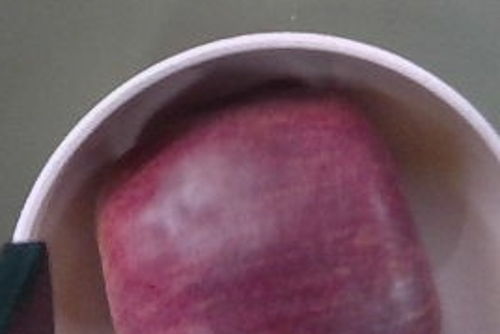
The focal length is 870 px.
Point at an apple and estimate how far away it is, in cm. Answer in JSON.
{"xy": [275, 299], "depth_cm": 17.7}
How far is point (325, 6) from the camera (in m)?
0.237
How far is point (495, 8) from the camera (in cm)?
24.2
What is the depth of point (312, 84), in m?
0.202
